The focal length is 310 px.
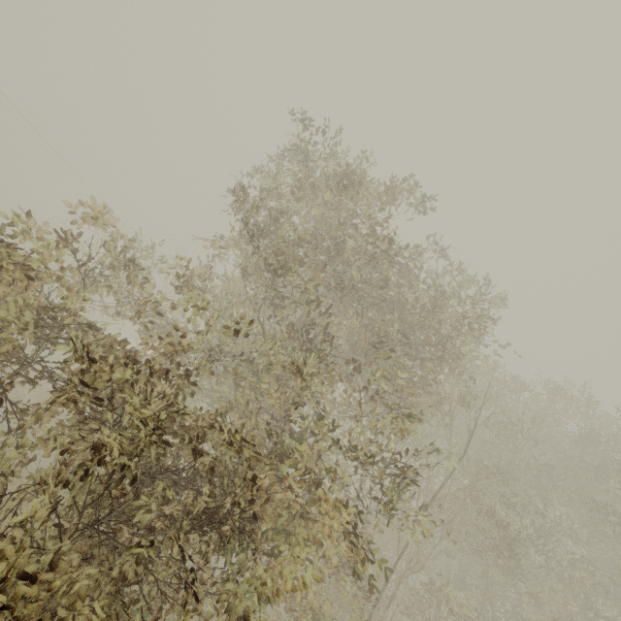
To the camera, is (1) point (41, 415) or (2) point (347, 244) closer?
(1) point (41, 415)

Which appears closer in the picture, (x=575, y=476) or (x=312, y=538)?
(x=312, y=538)

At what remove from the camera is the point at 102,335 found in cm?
409

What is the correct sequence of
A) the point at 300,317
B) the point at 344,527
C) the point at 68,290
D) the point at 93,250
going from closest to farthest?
the point at 344,527 → the point at 68,290 → the point at 300,317 → the point at 93,250

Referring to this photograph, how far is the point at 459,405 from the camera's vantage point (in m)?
7.97

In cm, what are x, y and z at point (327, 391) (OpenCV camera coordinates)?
(29, 137, 523)

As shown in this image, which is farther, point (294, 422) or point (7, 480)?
point (7, 480)

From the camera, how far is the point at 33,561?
295 cm

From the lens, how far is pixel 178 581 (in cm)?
415

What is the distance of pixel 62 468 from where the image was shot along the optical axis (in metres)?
2.74

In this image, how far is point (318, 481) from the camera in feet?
13.9

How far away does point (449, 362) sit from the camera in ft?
24.6

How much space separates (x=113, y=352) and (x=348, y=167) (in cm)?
515

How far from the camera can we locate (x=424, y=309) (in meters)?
7.63

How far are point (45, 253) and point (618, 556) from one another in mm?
17460

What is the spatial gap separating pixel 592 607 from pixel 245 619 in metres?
12.5

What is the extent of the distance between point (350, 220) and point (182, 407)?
476 cm

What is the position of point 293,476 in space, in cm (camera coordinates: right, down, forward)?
(-22, 219, 408)

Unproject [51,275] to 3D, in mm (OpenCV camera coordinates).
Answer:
(-2956, -405, 3549)

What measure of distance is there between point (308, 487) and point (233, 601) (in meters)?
1.49

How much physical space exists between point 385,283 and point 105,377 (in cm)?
529

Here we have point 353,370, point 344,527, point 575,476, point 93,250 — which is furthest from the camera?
point 93,250
